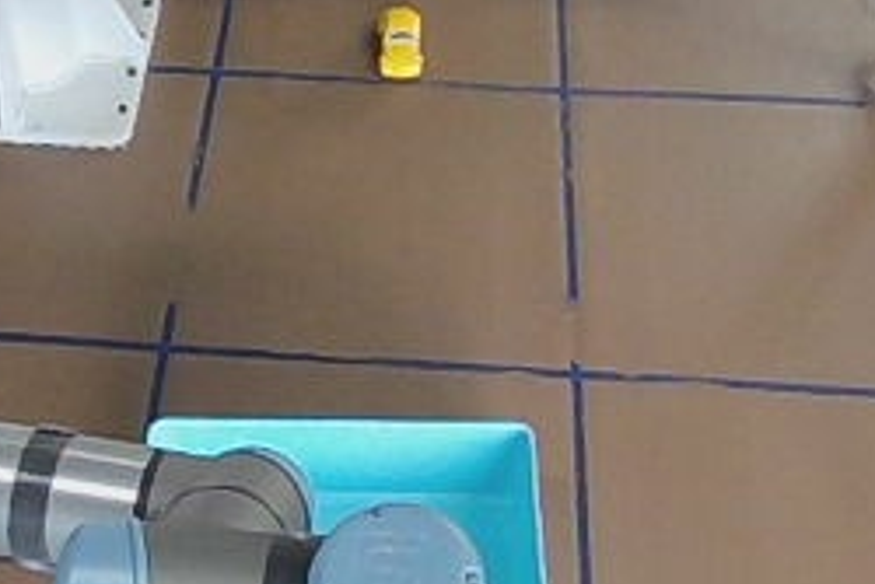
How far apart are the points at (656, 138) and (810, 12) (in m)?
0.31
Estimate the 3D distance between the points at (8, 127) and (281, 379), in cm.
44.9
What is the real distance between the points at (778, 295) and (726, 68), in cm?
34.2
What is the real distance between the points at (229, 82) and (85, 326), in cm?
37.6
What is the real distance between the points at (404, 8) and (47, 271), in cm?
53.0
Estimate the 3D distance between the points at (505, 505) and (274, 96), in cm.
57.8
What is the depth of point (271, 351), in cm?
125.7
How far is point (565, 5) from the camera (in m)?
1.56
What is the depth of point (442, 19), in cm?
153.6
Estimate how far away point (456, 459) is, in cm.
113.0
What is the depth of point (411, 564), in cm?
54.5
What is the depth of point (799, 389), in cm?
122.8
